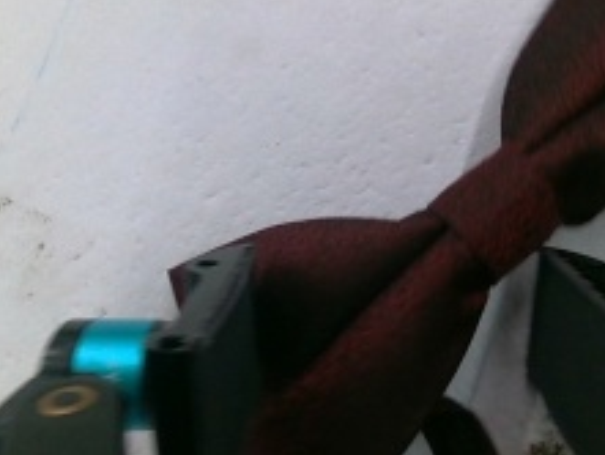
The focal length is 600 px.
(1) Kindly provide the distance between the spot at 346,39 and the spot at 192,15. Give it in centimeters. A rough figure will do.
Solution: roughly 4 centimeters
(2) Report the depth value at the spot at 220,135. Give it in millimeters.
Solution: roughly 129 millimeters
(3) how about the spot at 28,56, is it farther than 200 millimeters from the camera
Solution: no
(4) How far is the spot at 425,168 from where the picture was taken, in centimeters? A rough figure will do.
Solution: roughly 12 centimeters
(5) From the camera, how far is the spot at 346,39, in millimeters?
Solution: roughly 127 millimeters
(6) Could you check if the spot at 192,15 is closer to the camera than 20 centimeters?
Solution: yes
